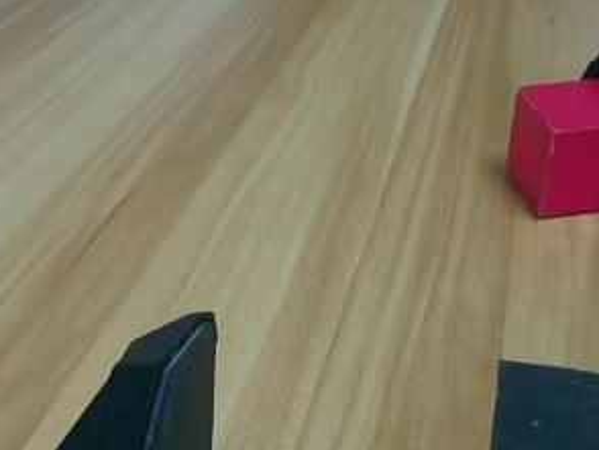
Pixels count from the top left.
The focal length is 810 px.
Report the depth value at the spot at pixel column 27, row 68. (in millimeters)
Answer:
467
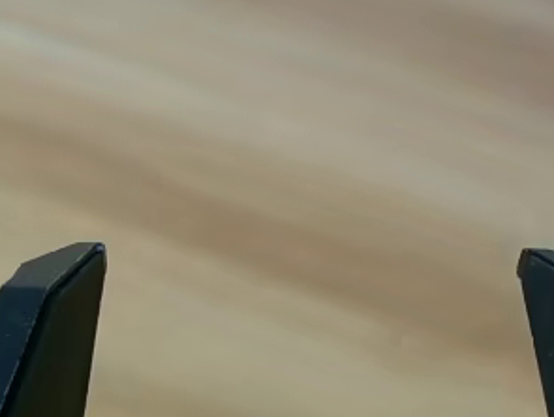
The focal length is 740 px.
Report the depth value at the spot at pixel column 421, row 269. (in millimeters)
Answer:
272
